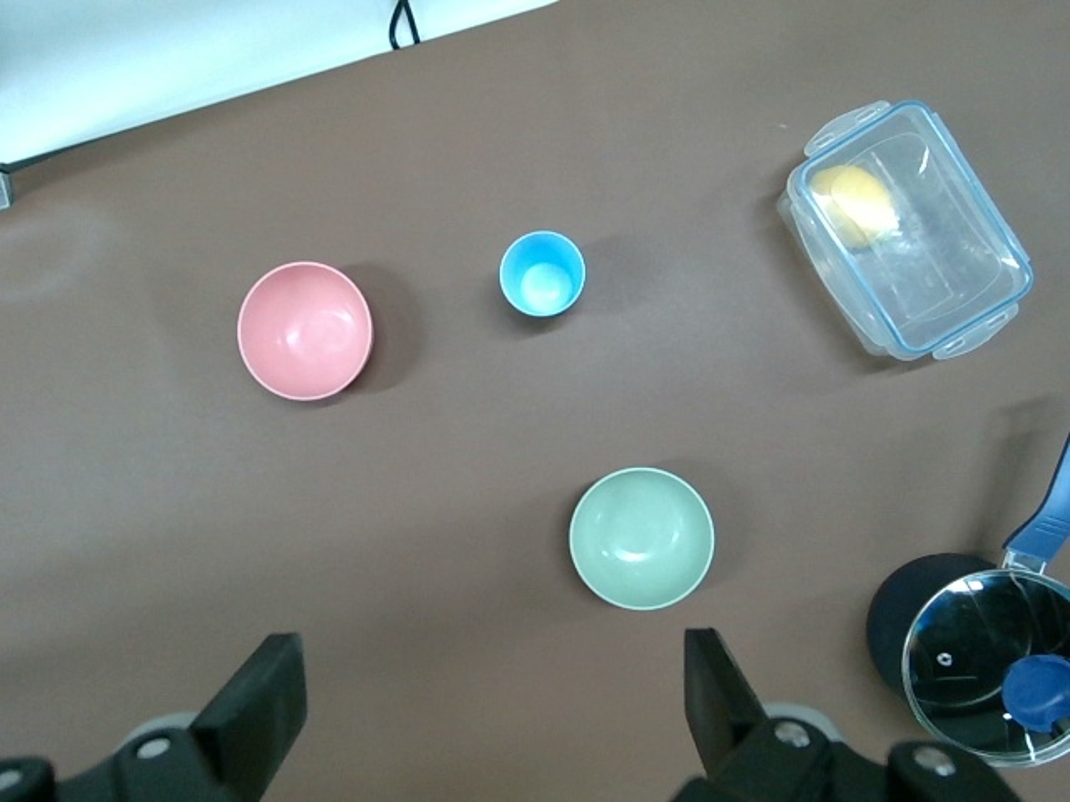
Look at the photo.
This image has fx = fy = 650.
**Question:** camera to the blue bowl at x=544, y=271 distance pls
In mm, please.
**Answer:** 649mm

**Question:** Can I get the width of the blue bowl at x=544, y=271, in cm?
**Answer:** 7.9cm

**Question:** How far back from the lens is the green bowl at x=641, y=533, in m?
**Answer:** 0.649m

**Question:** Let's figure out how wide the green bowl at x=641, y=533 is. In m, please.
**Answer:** 0.137m

